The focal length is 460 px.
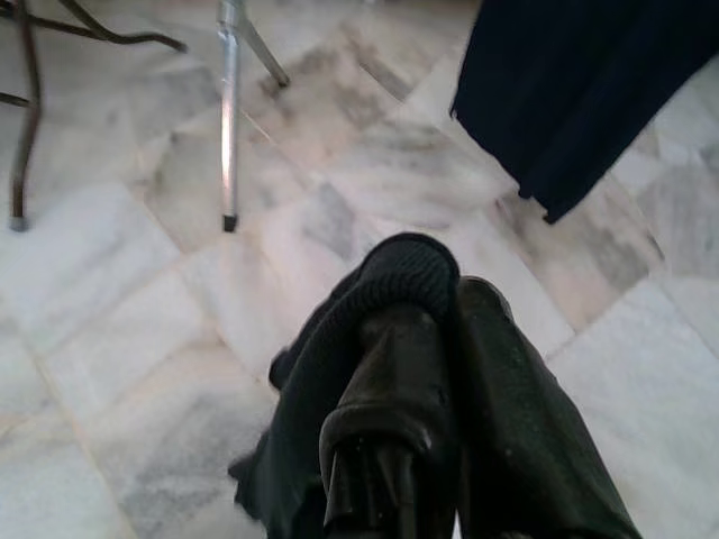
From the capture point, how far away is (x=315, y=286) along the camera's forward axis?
32.56 inches

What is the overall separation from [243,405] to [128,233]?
0.408 m

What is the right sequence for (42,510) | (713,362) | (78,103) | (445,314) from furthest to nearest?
1. (78,103)
2. (713,362)
3. (42,510)
4. (445,314)

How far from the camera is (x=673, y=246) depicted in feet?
3.086

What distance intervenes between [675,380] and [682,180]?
0.507 meters

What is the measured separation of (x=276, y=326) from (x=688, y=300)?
78.8 cm

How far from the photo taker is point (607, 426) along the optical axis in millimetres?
740

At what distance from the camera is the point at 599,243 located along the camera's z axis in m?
0.930

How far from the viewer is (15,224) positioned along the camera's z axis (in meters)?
0.830

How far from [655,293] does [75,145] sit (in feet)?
4.013

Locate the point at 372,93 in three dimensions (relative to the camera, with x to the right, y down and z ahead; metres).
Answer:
(0.030, -0.418, 1.124)

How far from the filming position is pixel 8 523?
2.039 ft

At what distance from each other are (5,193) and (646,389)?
1.238 meters

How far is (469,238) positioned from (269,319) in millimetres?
422

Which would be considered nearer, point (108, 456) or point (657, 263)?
point (108, 456)

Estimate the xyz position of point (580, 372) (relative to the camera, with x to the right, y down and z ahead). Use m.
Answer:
(0.383, 0.192, 0.785)

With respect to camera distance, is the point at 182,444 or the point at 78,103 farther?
the point at 78,103

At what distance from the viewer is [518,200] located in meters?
0.975

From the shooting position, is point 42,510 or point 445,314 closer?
point 445,314

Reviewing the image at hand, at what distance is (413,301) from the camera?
8.1 cm

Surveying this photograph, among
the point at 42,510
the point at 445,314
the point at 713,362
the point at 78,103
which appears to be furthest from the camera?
the point at 78,103

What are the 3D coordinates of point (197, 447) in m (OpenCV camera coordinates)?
(-0.245, 0.279, 0.676)

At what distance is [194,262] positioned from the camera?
0.835 metres
